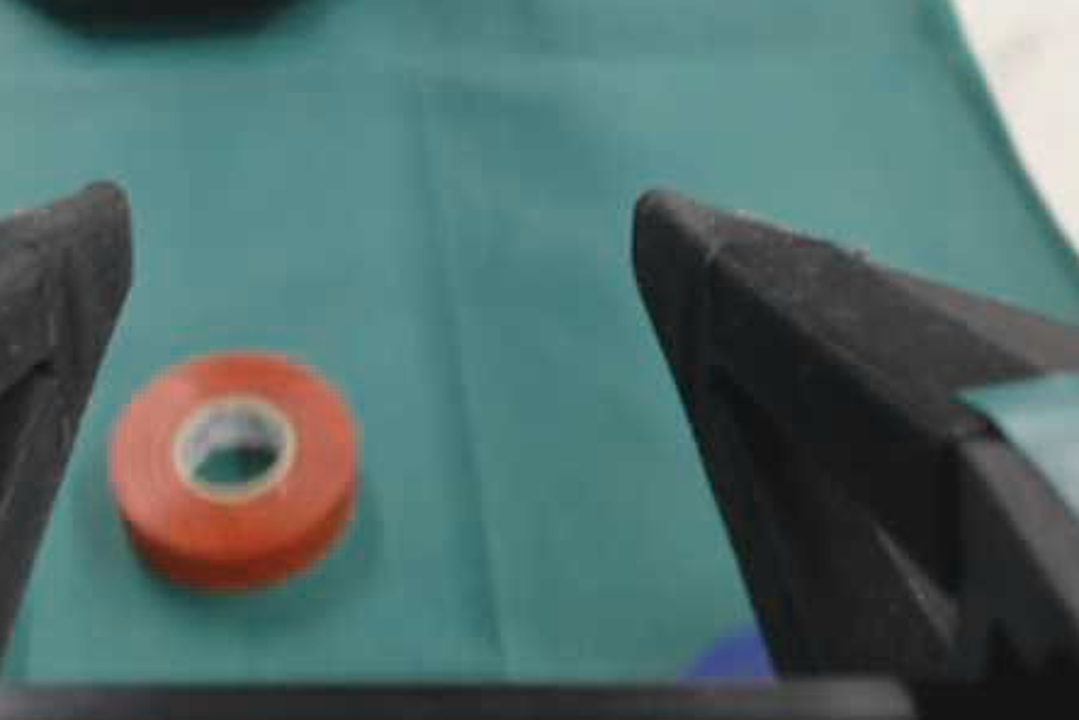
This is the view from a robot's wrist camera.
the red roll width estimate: 7.5 centimetres
